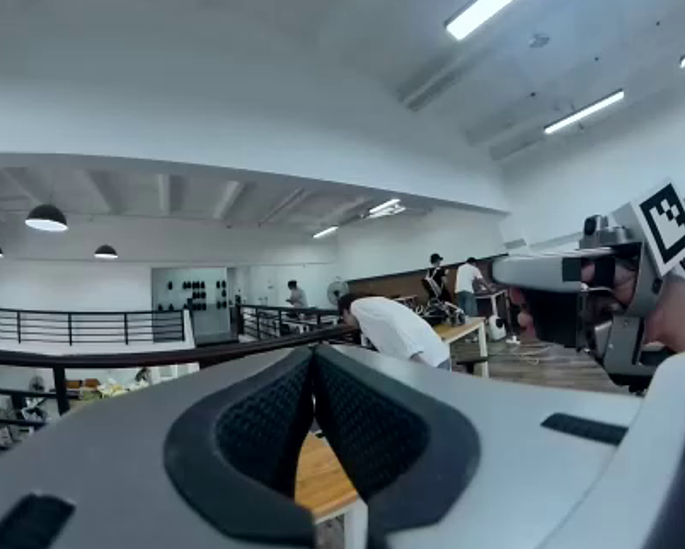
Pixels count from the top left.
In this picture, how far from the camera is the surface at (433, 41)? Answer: About 221 cm.
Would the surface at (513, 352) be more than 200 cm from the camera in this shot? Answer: Yes.
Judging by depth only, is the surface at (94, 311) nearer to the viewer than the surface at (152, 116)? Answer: No.
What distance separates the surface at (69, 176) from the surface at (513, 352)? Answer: About 838 cm.
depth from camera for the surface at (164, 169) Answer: About 145 cm.
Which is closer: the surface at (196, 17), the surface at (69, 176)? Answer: The surface at (196, 17).
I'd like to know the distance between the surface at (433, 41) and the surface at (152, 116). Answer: About 308 cm.
